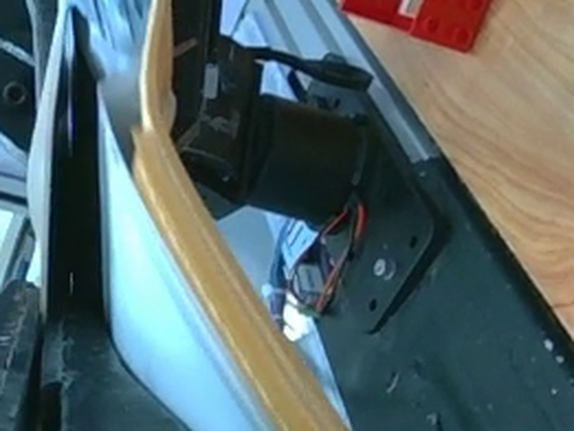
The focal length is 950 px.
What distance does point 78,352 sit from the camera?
0.107 metres

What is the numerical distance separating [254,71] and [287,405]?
41.3 cm

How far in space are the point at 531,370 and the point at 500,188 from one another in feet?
0.280

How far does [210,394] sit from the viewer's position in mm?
94

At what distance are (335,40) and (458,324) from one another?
0.846 feet

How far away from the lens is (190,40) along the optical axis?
0.243 m

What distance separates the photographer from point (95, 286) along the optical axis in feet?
0.407

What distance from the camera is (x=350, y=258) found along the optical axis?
515mm

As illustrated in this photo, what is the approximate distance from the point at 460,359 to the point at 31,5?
0.282m

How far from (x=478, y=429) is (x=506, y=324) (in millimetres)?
44

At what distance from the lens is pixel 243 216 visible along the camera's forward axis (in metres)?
0.654

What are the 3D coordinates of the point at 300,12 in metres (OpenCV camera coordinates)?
(0.007, -0.147, 0.693)

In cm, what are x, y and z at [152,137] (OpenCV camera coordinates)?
(-1.6, -0.9, 11.0)

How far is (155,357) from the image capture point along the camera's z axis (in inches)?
4.04

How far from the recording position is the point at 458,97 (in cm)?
47.9

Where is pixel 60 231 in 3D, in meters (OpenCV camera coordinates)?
(-0.031, 0.002, 0.127)

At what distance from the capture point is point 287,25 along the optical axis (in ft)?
2.335

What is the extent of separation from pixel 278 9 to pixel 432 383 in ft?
1.272
